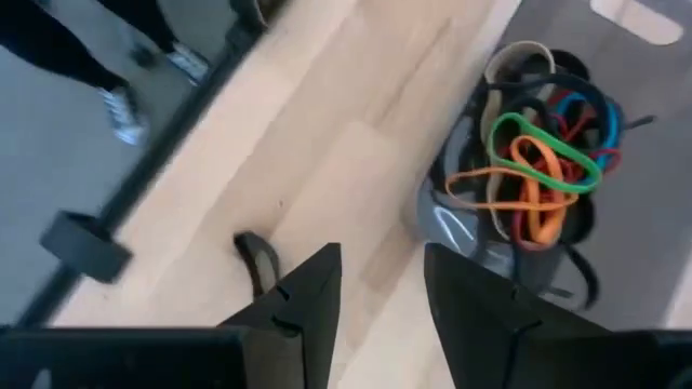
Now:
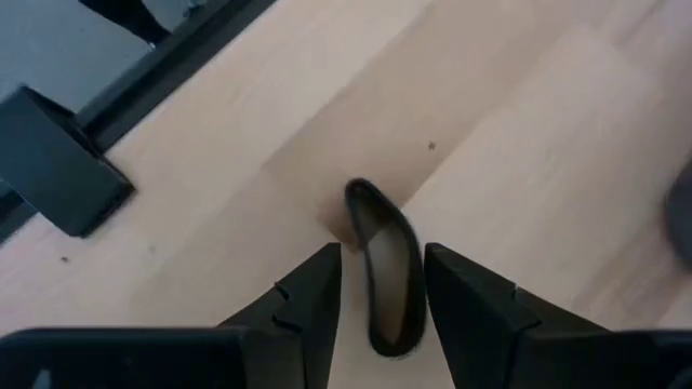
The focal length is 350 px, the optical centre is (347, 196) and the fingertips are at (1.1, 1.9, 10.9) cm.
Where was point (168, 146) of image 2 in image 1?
[146, 227]
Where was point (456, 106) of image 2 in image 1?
[291, 179]
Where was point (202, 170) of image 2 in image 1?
[167, 237]
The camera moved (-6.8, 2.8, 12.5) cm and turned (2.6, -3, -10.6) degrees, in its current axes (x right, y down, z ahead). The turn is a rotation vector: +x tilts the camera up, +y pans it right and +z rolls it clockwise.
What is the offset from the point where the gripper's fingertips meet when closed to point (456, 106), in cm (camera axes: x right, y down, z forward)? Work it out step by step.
Match in image 1: (291, 179)
Lens distortion: small
Without the rotation = (291, 179) rotated by (-2.6, 3, 10.6) degrees = (312, 187)
Disparity in x = 312 - 456 = -144 px
Pixels from centre = 312 - 347 = -35 px
Depth = (focal length * move right - pixels from centre * move ahead) / disparity = (350 * (-6.8) - (-35) * 12.5) / (-144) = (-2380 - (-437.5)) / (-144) = -1942.5 / (-144) = 13.5 cm
Right of the camera = (x - centre x) * depth / focal length = (456 - 347) * 13.5 / 350 = 4.2 cm
Down from the camera = (y - centre y) * depth / focal length = (106 - 196) * 13.5 / 350 = -3.5 cm
Offset = (right, down, depth) - fingertips = (4.2, -3.5, 13.5) - (1.1, 1.9, 10.9) = (3.1, -5.4, 2.6) cm
Would the fingertips close on that exact spot? no
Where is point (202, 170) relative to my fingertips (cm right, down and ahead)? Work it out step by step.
Match in image 1: (167, 237)
Lens distortion: small
Without the rotation = (167, 237) rotated by (-2.6, 3, 10.6) degrees = (183, 220)
Disparity in y = 220 - 170 = 50 px
Pixels from centre = 220 - 196 = 24 px
Depth = (focal length * move down - pixels from centre * move ahead) / disparity = (350 * 2.8 - 24 * 12.5) / 50 = (980 - 300) / 50 = 680 / 50 = 13.6 cm
Right of the camera = (x - centre x) * depth / focal length = (202 - 347) * 13.6 / 350 = -5.6 cm
Down from the camera = (y - centre y) * depth / focal length = (170 - 196) * 13.6 / 350 = -1.0 cm
Offset = (right, down, depth) - fingertips = (-5.6, -1.0, 13.6) - (1.1, 1.9, 10.9) = (-6.7, -2.9, 2.7) cm
Would the fingertips close on that exact spot? no
